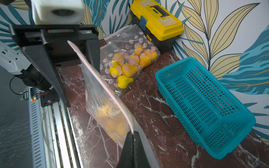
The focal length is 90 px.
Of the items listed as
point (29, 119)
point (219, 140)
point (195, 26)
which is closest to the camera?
point (219, 140)

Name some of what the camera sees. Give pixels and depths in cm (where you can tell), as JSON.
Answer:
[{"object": "teal basket", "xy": [203, 101], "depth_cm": 49.9}, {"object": "zip-top bag", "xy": [101, 87]}, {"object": "yellow toolbox", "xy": [157, 22], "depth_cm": 51.5}]

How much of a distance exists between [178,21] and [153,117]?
1.656ft

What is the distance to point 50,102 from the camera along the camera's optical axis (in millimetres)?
437

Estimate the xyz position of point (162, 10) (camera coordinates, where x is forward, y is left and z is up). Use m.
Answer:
(0.578, -0.189, 0.411)

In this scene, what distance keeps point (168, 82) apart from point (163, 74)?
3.34 inches

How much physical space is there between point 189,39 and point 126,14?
50.4 centimetres

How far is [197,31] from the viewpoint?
20.23 inches

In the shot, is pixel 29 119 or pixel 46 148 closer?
pixel 46 148

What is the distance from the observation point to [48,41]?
12.0 cm

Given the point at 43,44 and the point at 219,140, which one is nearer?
the point at 43,44

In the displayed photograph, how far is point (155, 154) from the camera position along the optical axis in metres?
0.378

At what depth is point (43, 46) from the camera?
0.379ft

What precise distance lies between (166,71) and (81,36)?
16.17 inches

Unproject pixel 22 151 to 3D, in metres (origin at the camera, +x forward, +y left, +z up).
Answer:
(0.351, 0.410, -0.238)

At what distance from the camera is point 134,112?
0.452 metres

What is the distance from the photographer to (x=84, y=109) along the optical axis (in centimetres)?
44.0

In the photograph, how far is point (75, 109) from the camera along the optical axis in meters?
0.438
